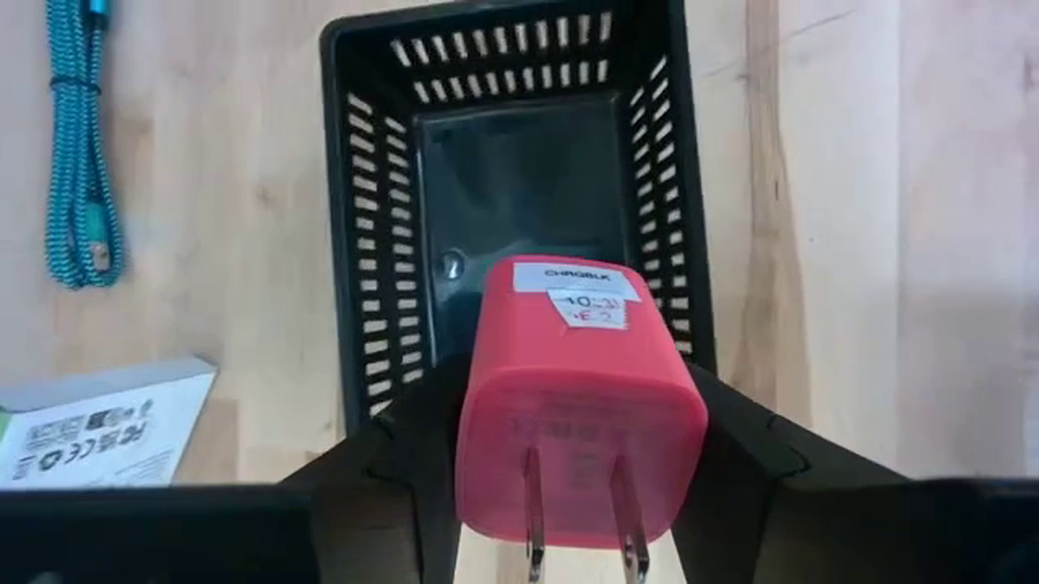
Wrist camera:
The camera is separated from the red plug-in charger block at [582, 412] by 0.071 meters.
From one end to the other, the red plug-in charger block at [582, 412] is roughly 0.048 meters.
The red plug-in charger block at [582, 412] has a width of 0.033 meters.
